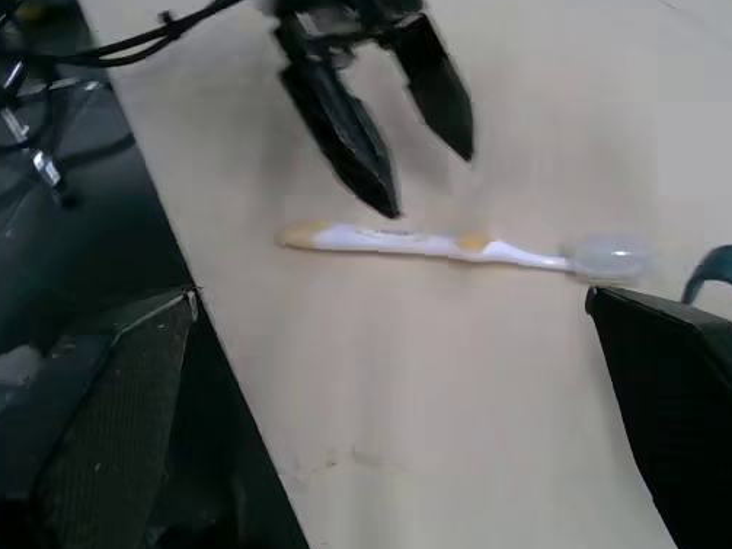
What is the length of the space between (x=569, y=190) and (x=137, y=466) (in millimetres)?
308

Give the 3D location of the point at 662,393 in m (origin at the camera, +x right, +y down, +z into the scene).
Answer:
(0.040, 0.016, 0.078)

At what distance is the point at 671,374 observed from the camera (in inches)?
2.98

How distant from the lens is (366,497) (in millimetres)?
241

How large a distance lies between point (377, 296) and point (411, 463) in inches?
3.44

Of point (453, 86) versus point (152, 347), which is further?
point (453, 86)

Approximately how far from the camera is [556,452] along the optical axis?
24.8cm

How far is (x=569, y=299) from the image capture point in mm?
292

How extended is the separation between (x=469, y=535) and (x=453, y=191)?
0.185 m

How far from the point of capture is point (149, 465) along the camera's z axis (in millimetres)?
79

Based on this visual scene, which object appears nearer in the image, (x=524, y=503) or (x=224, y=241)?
(x=524, y=503)

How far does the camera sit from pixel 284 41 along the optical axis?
0.759 feet

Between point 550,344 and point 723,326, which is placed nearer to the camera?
point 723,326

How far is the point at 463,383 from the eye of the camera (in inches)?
10.61

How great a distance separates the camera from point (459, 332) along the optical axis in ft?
0.935

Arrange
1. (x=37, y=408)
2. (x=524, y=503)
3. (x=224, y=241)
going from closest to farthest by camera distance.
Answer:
(x=37, y=408), (x=524, y=503), (x=224, y=241)

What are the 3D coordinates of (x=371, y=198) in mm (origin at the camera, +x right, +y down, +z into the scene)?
(2, -32, 244)

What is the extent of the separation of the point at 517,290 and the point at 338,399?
0.108 m

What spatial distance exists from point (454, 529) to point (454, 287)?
0.386 feet

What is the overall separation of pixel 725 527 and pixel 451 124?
0.828ft

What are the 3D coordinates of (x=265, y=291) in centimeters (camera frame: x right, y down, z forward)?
(-5.3, 0.9, 30.4)

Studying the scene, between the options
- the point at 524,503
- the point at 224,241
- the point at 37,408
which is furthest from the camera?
the point at 224,241

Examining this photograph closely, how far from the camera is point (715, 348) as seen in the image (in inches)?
2.73
